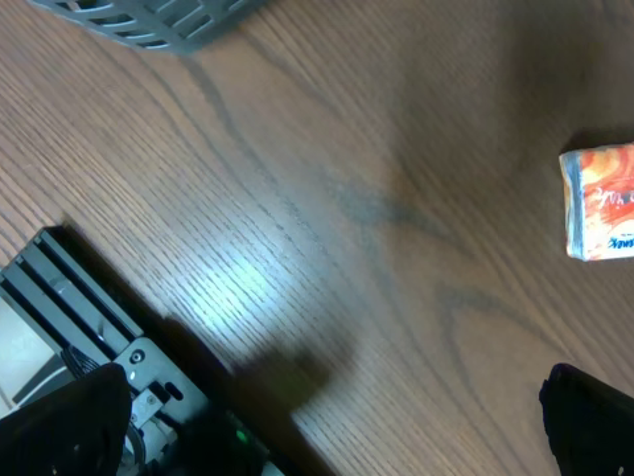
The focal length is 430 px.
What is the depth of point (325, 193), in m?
0.31
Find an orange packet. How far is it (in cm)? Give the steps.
Location: (609, 172)
Opposite edges: (606, 146), (616, 257)
Span in the image = √((616 − 606)² + (257 − 146)²) = 111 px
Real span ≈ 7.1 cm
Depth = focal length × real span ÷ span in the image = 430 × 7.1 ÷ 111 = 27.5 cm
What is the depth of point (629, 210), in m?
0.27
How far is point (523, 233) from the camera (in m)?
0.31
